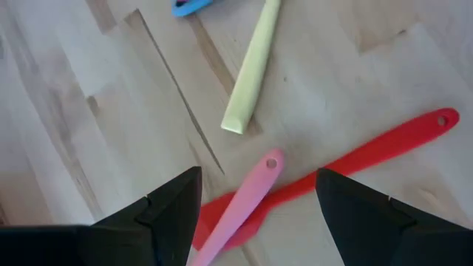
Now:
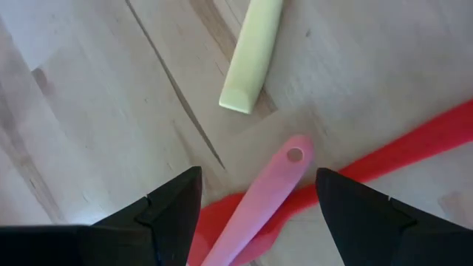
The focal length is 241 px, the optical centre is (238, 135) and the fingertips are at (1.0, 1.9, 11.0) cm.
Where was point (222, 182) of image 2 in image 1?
[221, 183]
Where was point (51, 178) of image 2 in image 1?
[93, 177]
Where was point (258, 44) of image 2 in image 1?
[249, 86]
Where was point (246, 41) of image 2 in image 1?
[242, 82]
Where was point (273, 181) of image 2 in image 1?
[256, 183]
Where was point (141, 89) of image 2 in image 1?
[165, 113]
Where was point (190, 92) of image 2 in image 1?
[200, 117]
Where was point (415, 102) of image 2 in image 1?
[359, 128]
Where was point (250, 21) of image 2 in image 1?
[245, 68]
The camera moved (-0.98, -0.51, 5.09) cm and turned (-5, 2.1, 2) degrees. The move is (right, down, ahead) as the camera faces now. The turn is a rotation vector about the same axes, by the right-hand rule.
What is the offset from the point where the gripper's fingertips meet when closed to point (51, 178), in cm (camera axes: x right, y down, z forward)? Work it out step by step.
Same point in image 1: (93, 177)
Lens distortion: small
With the camera's turn undone = (93, 177) rotated by (5, -2.1, -2) degrees = (84, 162)
Disparity in x = 84 - 51 = 33 px
Pixels from centre = 84 - 238 = -154 px
Depth = (focal length * move right - pixels from centre * move ahead) / disparity = (241 * (-0.98) - (-154) * 5.09) / 33 = (-236.18 - (-783.86)) / 33 = 547.68 / 33 = 16.6 cm
Right of the camera: about -13.1 cm
Down from the camera: about 3.0 cm
From the fingertips = (right, down, depth) - fingertips = (-13.1, 3.0, 16.6) - (1.0, 1.9, 11.0) = (-14.1, 1.1, 5.6) cm
Between the fingers? no
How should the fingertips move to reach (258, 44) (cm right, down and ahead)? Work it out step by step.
Same point in image 1: (249, 86)
Lens distortion: small
With the camera's turn undone = (249, 86) rotated by (5, -2.1, -2) degrees = (238, 63)
Disparity in x = 238 - 258 = -20 px
Pixels from centre = 238 - 238 = 0 px
Depth = (focal length * move right - pixels from centre * move ahead) / disparity = (241 * (-0.98) - 0 * 5.09) / (-20) = (-236.18 - 0) / (-20) = -236.18 / (-20) = 11.8 cm
Right of the camera = (x - centre x) * depth / focal length = (258 - 238) * 11.8 / 241 = 1.0 cm
Down from the camera = (y - centre y) * depth / focal length = (44 - 135) * 11.8 / 241 = -4.5 cm
From the fingertips = (right, down, depth) - fingertips = (1.0, -4.5, 11.8) - (1.0, 1.9, 11.0) = (0.0, -6.4, 0.8) cm
Between the fingers? no
